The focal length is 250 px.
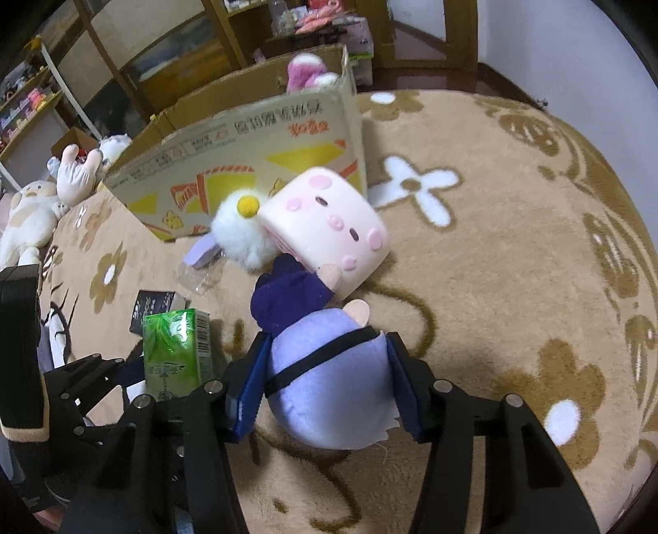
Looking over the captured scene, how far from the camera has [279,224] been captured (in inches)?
5.32

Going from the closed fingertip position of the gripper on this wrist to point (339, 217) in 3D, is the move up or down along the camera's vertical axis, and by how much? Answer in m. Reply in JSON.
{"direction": "up", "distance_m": 0.066}

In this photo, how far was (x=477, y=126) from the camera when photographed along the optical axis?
225 millimetres

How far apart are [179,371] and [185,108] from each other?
0.299 m

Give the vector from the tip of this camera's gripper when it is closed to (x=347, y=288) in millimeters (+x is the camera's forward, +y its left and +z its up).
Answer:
(18, -11, 27)

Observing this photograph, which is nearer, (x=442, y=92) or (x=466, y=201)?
(x=466, y=201)

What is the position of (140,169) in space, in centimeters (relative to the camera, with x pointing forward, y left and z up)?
(15.7, 15.7, 8.7)

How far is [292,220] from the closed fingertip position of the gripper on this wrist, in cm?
6.8

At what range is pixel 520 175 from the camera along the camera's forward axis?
179 millimetres

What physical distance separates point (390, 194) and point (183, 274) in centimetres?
21.2

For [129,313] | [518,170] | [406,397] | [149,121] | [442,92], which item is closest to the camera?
[406,397]

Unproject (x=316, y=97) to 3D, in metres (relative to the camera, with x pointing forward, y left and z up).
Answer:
(0.117, 0.006, 0.098)

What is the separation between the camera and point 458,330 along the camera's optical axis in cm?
14.4

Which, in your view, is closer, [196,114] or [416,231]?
[416,231]

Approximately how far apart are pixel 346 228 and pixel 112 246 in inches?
16.13

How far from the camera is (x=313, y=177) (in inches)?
5.70

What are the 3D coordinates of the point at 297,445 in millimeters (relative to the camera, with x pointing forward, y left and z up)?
(139, 20, -113)

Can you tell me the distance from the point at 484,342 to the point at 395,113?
0.276 m

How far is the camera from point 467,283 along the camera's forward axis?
6.12 inches

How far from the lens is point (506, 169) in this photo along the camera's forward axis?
0.611 feet

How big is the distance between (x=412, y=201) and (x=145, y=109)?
5.584 feet

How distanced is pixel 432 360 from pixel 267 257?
13.6 centimetres

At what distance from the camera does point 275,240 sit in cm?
15.9

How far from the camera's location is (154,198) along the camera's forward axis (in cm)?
19.0

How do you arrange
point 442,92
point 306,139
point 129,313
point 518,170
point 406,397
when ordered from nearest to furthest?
point 406,397 < point 306,139 < point 518,170 < point 129,313 < point 442,92

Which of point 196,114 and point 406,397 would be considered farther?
point 196,114

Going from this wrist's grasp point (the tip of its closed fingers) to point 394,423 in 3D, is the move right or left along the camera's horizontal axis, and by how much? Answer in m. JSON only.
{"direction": "right", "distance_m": 0.029}
